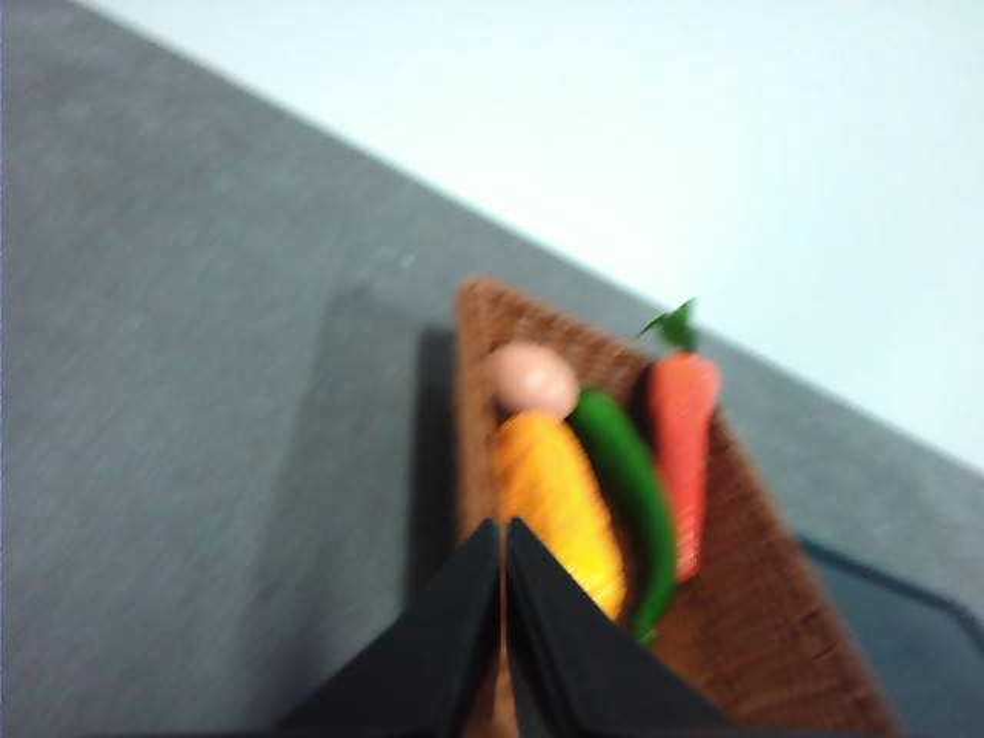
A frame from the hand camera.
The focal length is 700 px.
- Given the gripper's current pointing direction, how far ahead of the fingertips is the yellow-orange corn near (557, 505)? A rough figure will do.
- 15 centimeters more.
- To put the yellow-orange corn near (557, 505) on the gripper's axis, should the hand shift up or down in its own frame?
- You'd move down.
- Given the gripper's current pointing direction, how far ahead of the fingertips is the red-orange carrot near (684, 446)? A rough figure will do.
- 27 centimeters more.
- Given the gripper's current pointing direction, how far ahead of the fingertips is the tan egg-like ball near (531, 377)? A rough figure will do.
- 27 centimeters more.
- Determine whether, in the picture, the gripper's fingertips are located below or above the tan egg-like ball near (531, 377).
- The gripper's fingertips appear below the tan egg-like ball near (531, 377) in the picture.
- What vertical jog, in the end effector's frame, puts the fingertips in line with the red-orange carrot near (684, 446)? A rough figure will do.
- Go 12 centimeters down.
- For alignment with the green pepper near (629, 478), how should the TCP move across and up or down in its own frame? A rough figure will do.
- You'd move 7 centimeters right and 12 centimeters down.
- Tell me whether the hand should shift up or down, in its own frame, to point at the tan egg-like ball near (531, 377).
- It's down.
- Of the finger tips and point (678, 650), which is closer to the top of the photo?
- The finger tips are nearer the top of the photo than point (678, 650).
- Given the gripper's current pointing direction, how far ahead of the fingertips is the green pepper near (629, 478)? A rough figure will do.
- 24 centimeters more.
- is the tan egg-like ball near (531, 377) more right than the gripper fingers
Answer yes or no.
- yes
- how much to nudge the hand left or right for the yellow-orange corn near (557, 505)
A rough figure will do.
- It comes to 2 centimeters right.
